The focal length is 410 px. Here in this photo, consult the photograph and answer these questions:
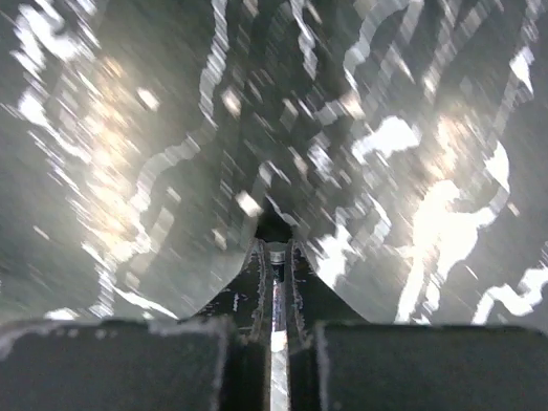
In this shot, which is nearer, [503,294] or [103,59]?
[103,59]

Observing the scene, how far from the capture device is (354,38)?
0.127 m

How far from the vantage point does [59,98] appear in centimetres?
13.1

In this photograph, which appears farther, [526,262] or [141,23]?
[526,262]

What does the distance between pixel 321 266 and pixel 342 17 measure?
87mm

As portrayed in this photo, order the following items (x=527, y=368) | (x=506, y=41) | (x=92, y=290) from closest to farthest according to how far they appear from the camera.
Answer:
1. (x=527, y=368)
2. (x=506, y=41)
3. (x=92, y=290)

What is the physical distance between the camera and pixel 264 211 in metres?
0.147

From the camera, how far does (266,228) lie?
0.150 meters

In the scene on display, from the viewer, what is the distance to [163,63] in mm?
128

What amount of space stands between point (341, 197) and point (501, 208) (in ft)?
0.201

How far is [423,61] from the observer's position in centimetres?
13.0

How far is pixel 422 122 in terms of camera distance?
13.7 cm

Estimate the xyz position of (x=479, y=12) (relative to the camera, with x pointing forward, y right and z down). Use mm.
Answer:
(125, 64, -61)

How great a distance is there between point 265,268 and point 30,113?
0.091m

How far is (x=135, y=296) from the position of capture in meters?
0.159

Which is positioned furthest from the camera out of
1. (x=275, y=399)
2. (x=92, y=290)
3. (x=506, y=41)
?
(x=92, y=290)

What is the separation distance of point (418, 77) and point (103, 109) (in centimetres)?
10.3

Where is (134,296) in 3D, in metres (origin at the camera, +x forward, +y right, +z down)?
(0.159, -0.053, 0.035)

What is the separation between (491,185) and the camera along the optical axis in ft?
0.480

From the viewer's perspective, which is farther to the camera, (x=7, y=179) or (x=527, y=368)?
(x=7, y=179)

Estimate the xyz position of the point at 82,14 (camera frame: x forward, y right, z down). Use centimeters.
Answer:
(12.2, -5.7, -5.7)

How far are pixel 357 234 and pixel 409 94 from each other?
0.052 meters

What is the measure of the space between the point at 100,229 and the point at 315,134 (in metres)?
0.083
